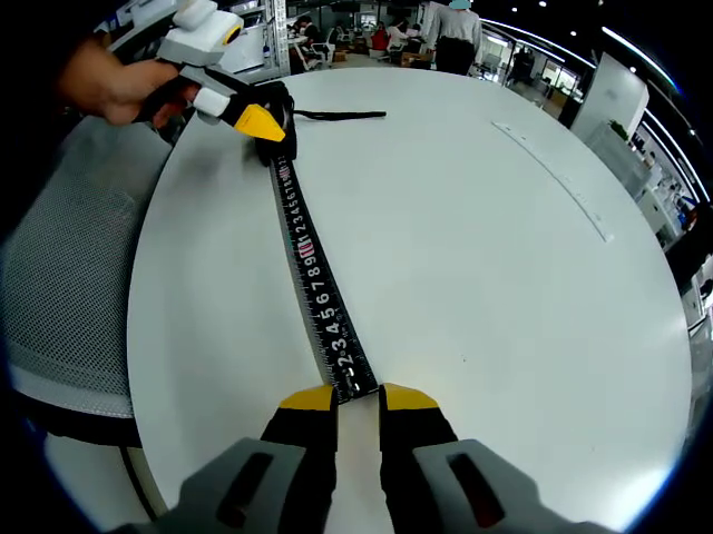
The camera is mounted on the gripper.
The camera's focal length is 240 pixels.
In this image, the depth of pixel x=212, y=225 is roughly 0.182m.
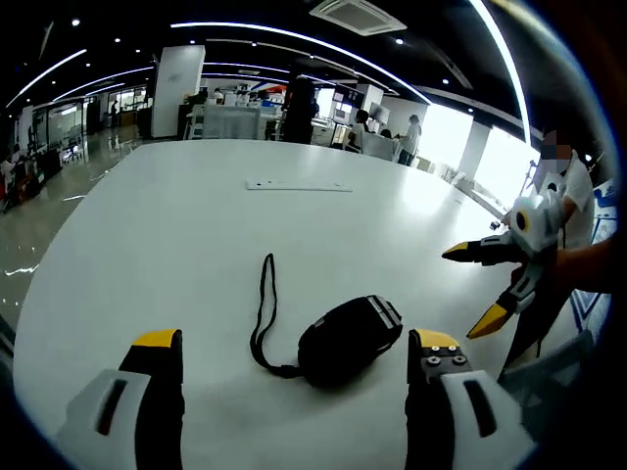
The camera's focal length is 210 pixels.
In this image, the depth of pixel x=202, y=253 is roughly 0.257m.
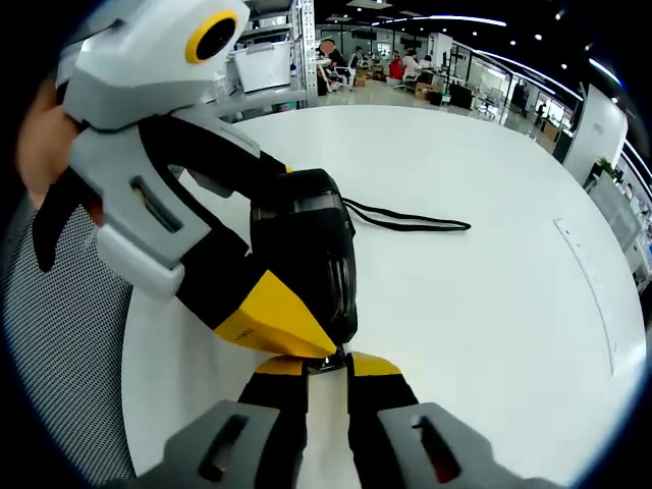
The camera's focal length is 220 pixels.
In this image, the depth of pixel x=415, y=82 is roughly 3.065m.
